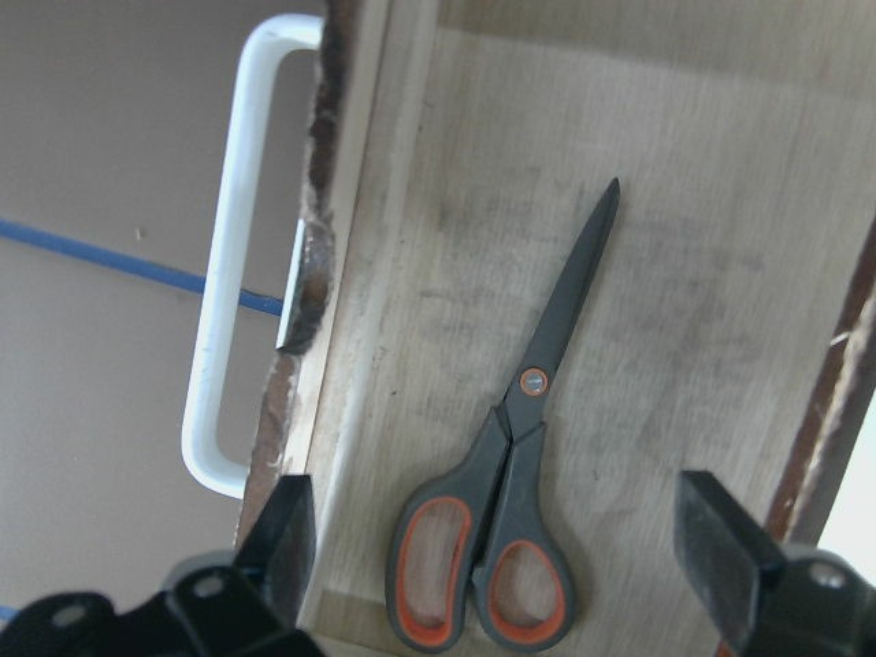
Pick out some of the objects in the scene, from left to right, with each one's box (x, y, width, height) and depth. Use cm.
wooden drawer: [286, 0, 590, 657]; 23.3 cm
black and orange scissors: [386, 179, 234, 474]; 24.9 cm

